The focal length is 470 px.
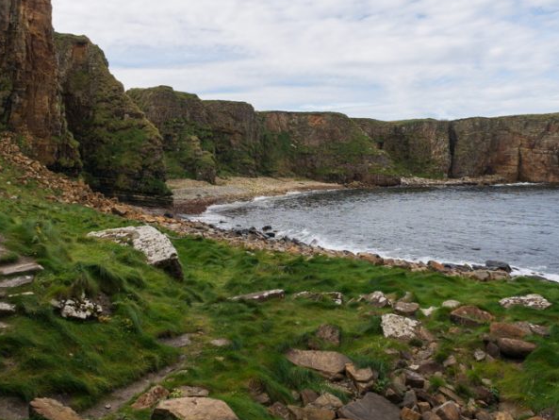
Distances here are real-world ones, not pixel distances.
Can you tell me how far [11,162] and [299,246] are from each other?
64.5 ft

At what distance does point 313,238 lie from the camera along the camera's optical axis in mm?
38814

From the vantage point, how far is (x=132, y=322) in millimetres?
9481

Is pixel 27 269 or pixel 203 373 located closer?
pixel 203 373

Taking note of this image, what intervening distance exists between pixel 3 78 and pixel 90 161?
48.2 ft

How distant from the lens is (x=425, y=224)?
47387 millimetres

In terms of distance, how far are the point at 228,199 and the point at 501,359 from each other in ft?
201

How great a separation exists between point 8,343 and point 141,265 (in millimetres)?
6566

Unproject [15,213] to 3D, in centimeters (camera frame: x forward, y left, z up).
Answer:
(1743, 1002, -11)

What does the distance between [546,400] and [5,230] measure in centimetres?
1257

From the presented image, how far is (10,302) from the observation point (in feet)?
28.7

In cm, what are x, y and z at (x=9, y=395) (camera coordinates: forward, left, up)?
(656, 373, -254)

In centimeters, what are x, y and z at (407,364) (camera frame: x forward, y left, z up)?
(976, -255, -306)

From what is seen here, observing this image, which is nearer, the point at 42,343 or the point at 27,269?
the point at 42,343

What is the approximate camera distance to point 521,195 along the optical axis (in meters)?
79.7

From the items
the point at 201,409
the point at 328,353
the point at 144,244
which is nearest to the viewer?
the point at 201,409

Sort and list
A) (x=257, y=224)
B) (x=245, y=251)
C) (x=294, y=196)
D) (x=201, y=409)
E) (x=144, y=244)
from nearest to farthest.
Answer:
(x=201, y=409)
(x=144, y=244)
(x=245, y=251)
(x=257, y=224)
(x=294, y=196)

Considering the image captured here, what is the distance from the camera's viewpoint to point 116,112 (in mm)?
49605

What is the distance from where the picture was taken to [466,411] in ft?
27.0

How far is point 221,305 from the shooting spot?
12.9 metres

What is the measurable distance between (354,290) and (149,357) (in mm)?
7978

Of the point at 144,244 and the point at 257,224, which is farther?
the point at 257,224

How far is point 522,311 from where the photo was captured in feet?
41.2
